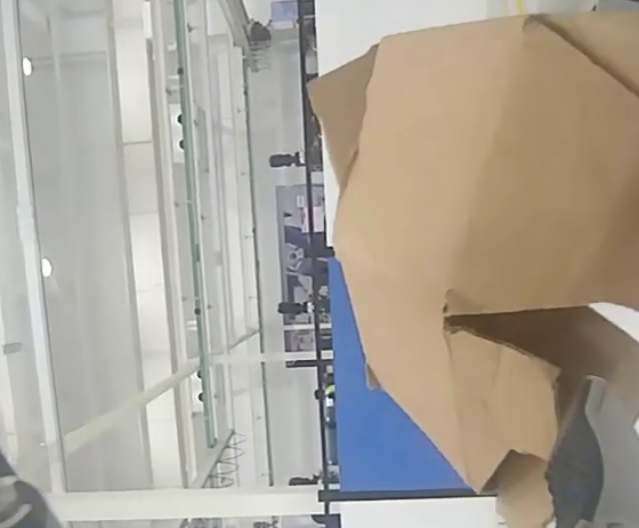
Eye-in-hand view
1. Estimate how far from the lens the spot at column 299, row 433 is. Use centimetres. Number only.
557
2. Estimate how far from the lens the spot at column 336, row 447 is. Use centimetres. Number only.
326
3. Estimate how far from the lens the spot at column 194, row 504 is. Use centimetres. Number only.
371
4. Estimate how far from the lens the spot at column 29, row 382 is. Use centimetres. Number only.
435
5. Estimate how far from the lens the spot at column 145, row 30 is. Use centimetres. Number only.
577
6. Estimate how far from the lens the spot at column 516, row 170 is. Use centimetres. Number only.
14
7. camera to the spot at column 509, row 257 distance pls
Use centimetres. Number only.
14
